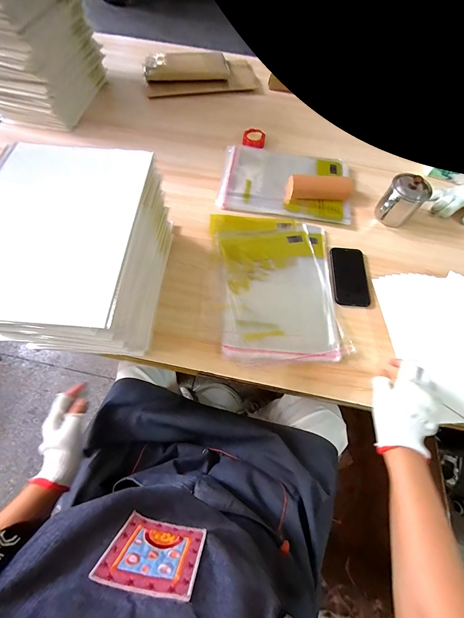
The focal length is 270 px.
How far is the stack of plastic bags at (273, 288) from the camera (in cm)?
58.9
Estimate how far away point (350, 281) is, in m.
0.59
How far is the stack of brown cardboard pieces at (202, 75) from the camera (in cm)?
87.4
